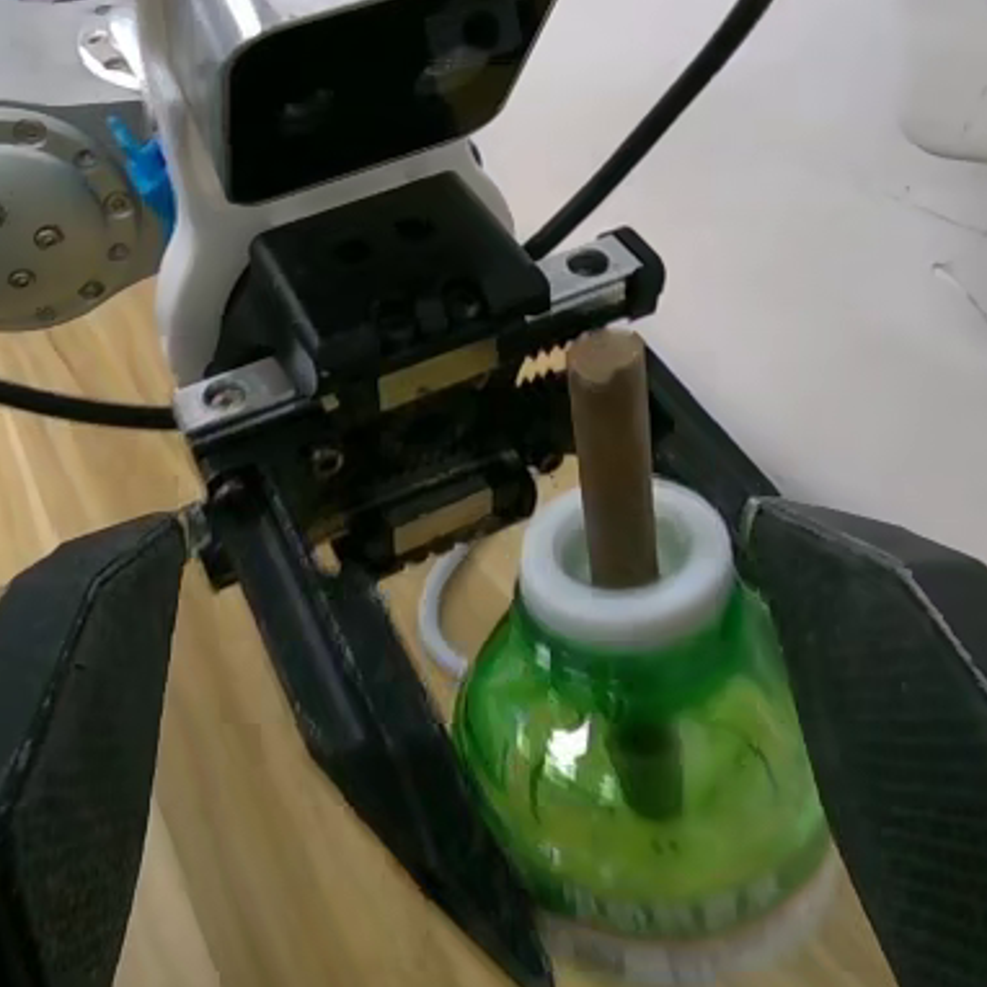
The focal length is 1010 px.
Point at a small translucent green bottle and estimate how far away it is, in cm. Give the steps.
Pixel: (629, 742)
Opposite edges: (563, 496), (695, 984)
Size in the image = sqrt((695 - 563)^2 + (984 - 496)^2) = 506 px
Physical size ≈ 5.4 cm
Distance from the camera = focal length * physical size / size in the image = 1010 * 5.4 / 506 = 10.8 cm
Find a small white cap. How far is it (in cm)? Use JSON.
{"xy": [662, 613], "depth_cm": 10.1}
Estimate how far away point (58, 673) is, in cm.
6.9
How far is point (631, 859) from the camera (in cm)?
10.4
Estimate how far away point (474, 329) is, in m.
0.145
